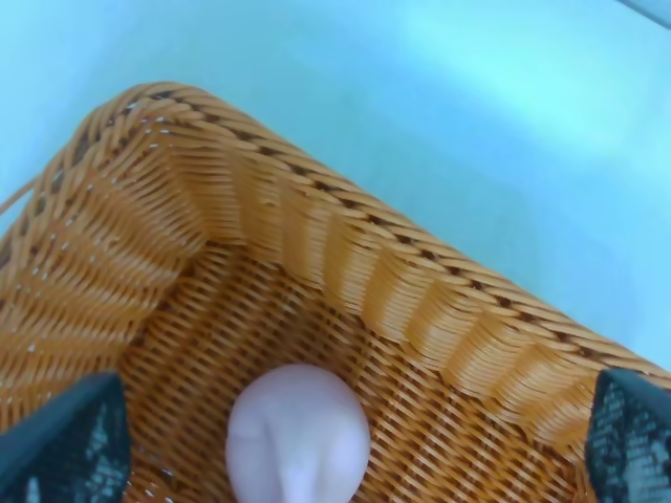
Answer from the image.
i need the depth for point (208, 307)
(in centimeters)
about 31.7 centimeters
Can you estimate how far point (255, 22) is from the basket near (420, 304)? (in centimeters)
about 18.0 centimeters
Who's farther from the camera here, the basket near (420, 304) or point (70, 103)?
point (70, 103)
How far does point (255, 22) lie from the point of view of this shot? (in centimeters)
about 33.8 centimeters
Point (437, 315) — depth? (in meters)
about 0.260 meters
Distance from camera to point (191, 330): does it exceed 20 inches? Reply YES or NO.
NO
